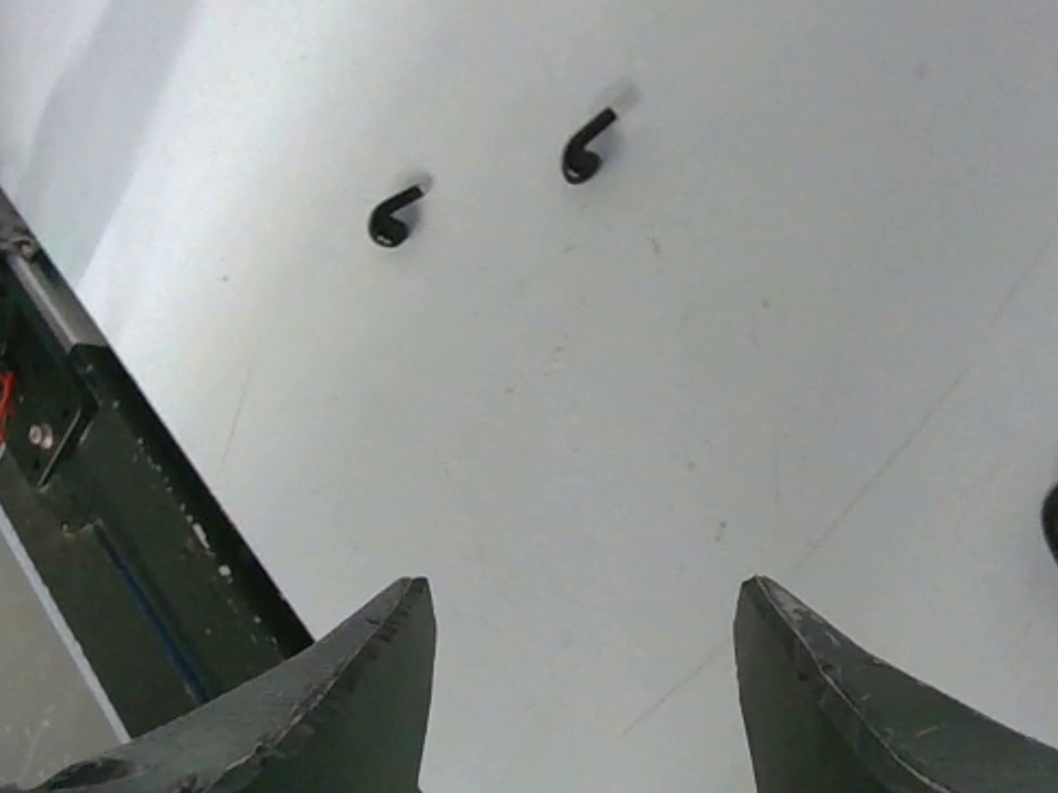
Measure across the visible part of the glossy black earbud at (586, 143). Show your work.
True size ≈ 2.6 cm
Edges: (573, 183), (596, 116)
Apparent size = √((596 - 573)² + (183 - 116)²) = 71 px
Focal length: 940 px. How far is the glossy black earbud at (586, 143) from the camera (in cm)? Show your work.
Depth = focal length · true size / apparent size = 940 · 2.6 / 71 = 34.4 cm
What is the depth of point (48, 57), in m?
0.542
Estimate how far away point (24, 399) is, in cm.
54.2
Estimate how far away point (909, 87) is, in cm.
31.1
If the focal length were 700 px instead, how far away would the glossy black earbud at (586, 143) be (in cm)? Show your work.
Depth = focal length · true size / apparent size = 700 · 2.6 / 71 = 25.6 cm
